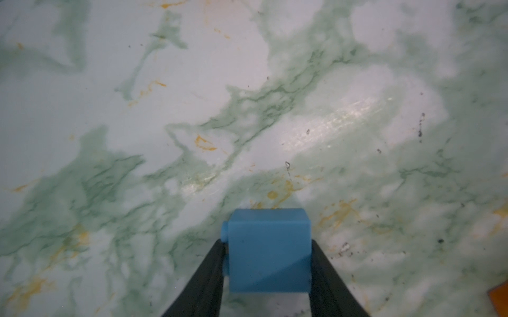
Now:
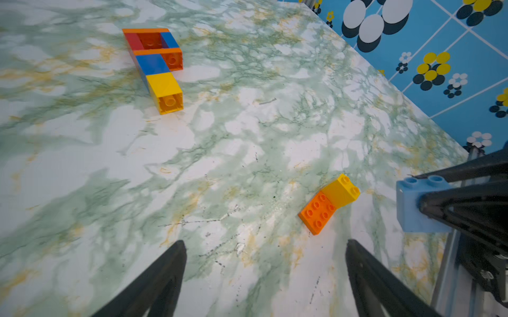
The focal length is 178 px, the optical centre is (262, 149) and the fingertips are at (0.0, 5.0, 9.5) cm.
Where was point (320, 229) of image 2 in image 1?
out of view
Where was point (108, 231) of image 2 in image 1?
[123, 247]
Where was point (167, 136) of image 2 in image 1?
[208, 53]
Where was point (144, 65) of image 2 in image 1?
out of view
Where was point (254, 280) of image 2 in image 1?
out of view
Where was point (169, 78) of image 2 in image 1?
out of view
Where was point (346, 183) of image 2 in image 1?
out of view
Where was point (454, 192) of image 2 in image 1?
out of view
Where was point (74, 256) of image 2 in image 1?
[86, 274]
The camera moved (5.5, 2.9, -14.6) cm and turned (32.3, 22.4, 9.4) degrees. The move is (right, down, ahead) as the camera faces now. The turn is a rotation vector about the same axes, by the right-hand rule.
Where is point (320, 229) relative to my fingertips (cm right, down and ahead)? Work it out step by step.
Same point in image 1: out of view, so can't triangulate
Depth by eye ≈ 22.8 cm
Right of the camera ≈ 7.5 cm
Down from the camera ≈ 9.6 cm
Offset = (right, down, depth) - fingertips = (7.5, 9.6, 22.8) - (0.0, 5.0, 9.5) = (7.5, 4.6, 13.3) cm
Would closing now pinch that exact spot? no
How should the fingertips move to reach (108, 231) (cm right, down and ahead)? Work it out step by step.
Same point in image 1: (123, 247)
Lens distortion: small
With the camera's turn undone = (123, 247) rotated by (-32.3, -22.4, -9.4) degrees = (-566, 1123)
Disparity in y = 1123 - 231 = 892 px
Pixels from centre = 1123 - 149 = 974 px
Depth = (focal length × move down - pixels from centre × move ahead) / disparity = (178 × 2.9 - 974 × (-14.6)) / 892 = (516.2 - (-14220.4)) / 892 = 14736.6 / 892 = 16.5 cm
Right of the camera ≈ -14.4 cm
Down from the camera ≈ 7.2 cm
Offset = (right, down, depth) - fingertips = (-14.4, 7.2, 16.5) - (0.0, 5.0, 9.5) = (-14.4, 2.2, 7.0) cm
Would closing now pinch that exact spot? no
